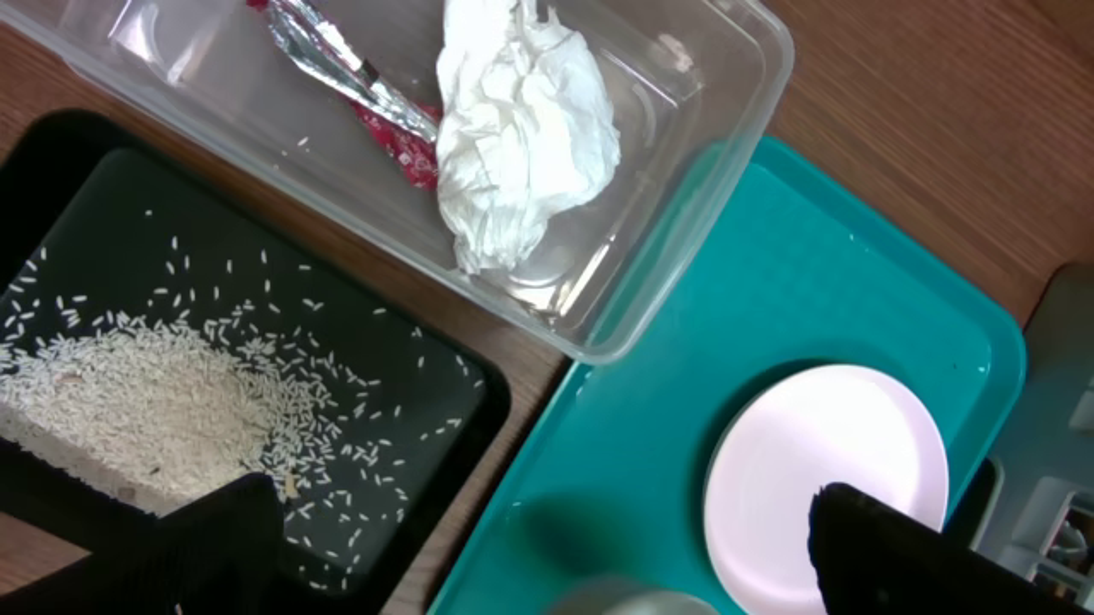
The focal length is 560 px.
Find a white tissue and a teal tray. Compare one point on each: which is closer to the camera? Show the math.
White tissue: at (530, 135), depth: about 29.4 cm
Teal tray: at (811, 289), depth: about 38.5 cm
Comparison: 29.4 < 38.5
Closer to the camera: white tissue
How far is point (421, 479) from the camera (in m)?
0.341
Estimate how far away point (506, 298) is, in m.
0.342
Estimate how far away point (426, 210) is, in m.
0.328
